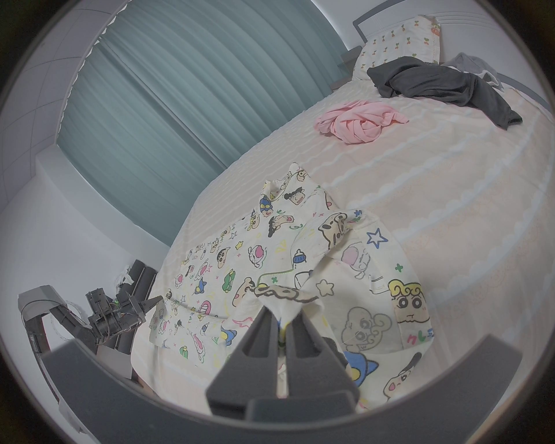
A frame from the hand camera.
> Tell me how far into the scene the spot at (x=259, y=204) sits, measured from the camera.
33 centimetres, roughly.
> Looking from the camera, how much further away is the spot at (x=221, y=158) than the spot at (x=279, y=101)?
It's 28 centimetres farther away.
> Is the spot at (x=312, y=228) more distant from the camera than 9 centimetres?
Yes
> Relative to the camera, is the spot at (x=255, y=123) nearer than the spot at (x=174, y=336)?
No
